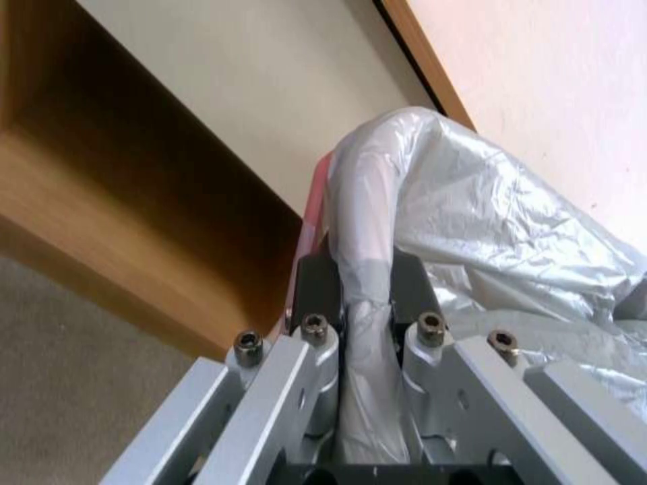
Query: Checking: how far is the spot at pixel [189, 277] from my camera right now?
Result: 18.0 inches
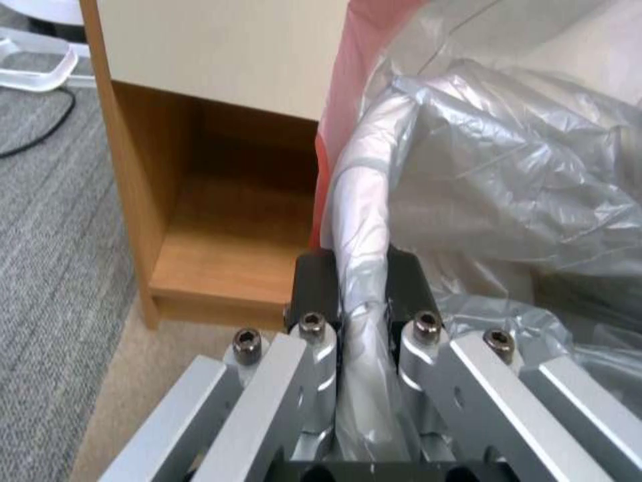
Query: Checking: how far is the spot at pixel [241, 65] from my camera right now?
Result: 10.7 inches
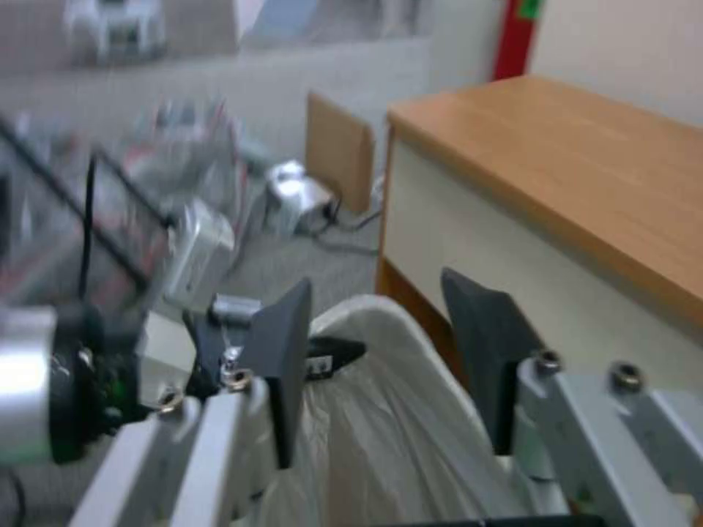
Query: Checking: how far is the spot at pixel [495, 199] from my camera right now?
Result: 14.0 inches
